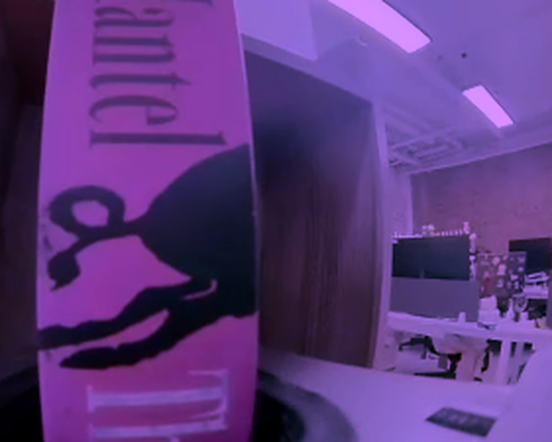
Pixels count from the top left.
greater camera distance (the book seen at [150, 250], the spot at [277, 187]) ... the spot at [277, 187]
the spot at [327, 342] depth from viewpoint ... 0.236 meters
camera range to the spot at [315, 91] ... 0.201 meters
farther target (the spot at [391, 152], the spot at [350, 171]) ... the spot at [391, 152]
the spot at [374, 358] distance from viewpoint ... 0.207 meters
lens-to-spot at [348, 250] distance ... 0.233 meters
